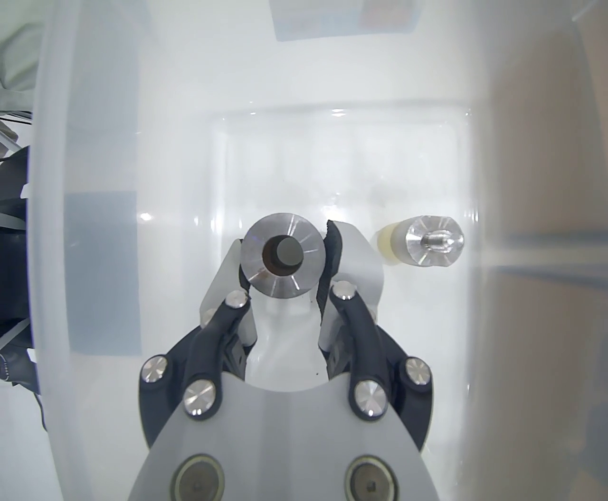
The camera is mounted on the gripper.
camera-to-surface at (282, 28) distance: 0.091 m
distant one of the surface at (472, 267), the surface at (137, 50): The surface at (137, 50)
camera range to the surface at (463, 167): 0.139 m
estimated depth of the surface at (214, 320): 0.080 m
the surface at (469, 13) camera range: 0.137 m
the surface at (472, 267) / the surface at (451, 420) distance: 0.103 m
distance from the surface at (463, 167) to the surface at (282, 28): 0.128 m
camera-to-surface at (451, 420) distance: 0.141 m
